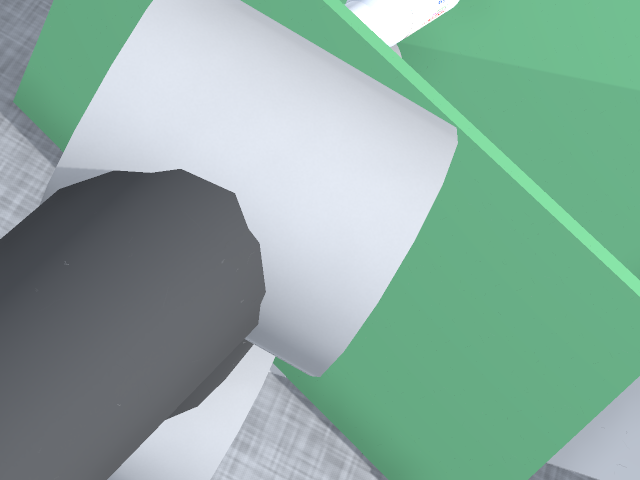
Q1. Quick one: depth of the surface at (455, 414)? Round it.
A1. About 30 inches.

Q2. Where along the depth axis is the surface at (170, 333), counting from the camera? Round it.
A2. About 14 inches.

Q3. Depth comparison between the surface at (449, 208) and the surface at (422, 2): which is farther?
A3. The surface at (422, 2).

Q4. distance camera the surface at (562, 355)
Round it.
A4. About 28 inches.

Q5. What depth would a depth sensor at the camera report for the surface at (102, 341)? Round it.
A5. About 14 inches.

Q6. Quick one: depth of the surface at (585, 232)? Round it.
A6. About 27 inches.

